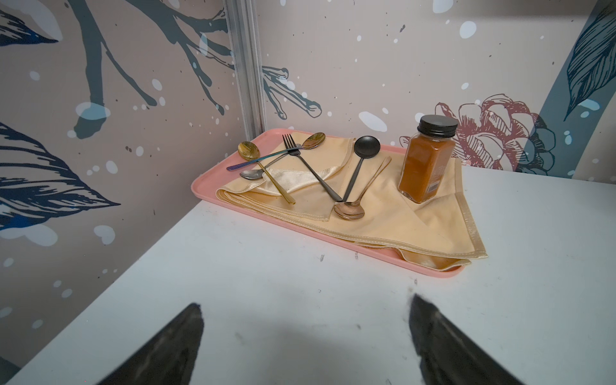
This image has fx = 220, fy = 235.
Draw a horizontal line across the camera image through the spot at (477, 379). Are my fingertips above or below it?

Above.

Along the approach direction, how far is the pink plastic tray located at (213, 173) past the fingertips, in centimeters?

28.5 centimeters.

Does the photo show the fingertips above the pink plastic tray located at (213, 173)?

No.

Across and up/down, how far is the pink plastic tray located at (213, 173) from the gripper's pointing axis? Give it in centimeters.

Left: 16.2 centimeters, down: 6.0 centimeters.

